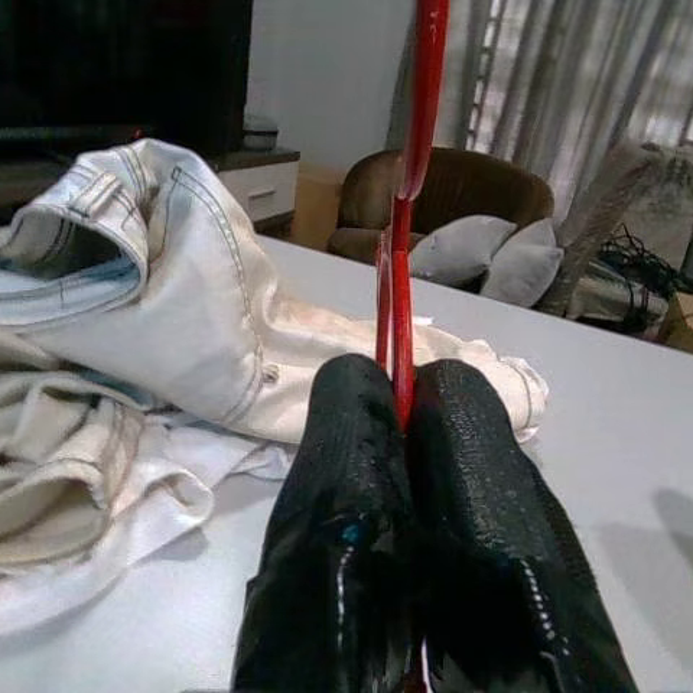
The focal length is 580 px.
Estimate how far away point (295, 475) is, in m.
0.070
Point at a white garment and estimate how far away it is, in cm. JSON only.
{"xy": [163, 501], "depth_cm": 28.6}
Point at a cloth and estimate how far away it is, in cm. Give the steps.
Position in the image: (134, 273)
Endpoints: (102, 371), (201, 161)
Size in pixels = √((201 − 102)² + (371 − 161)²) = 232 px
True size ≈ 13.6 cm
Depth = focal length × true size / size in pixels = 580 × 13.6 / 232 = 34.0 cm
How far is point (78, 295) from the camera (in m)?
0.318
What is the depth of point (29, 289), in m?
0.326
